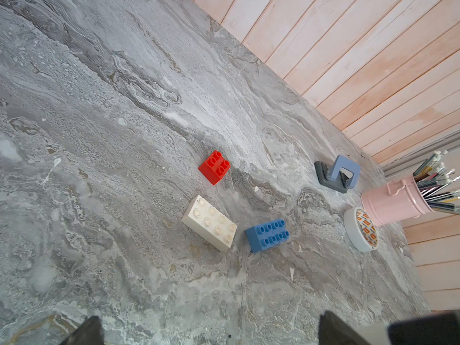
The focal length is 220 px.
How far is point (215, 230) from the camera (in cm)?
25.5
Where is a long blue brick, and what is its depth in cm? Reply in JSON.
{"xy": [267, 234], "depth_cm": 30.3}
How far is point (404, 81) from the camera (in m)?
0.568
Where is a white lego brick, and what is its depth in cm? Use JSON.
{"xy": [202, 218], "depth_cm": 25.3}
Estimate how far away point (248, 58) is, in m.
0.511
